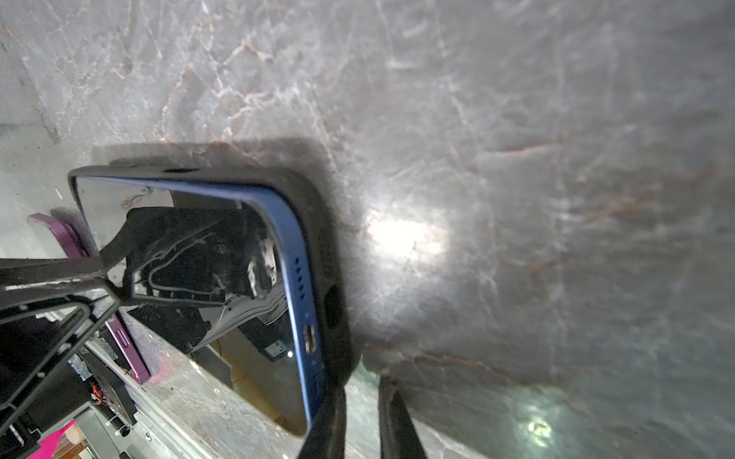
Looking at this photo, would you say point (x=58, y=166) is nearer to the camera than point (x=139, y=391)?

Yes.

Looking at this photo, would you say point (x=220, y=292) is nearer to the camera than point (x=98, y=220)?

Yes.

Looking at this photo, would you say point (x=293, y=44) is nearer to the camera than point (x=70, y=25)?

Yes.

